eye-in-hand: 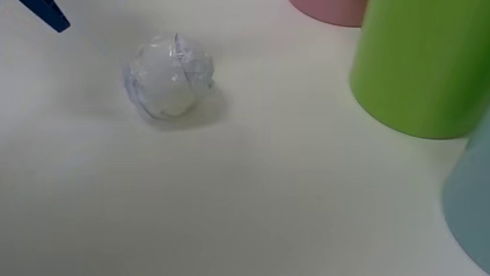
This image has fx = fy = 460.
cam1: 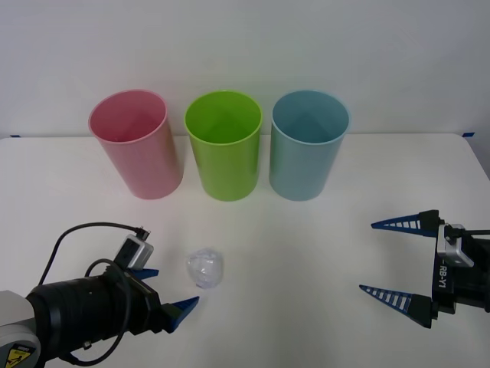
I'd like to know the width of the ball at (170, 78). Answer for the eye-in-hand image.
7.3 cm.
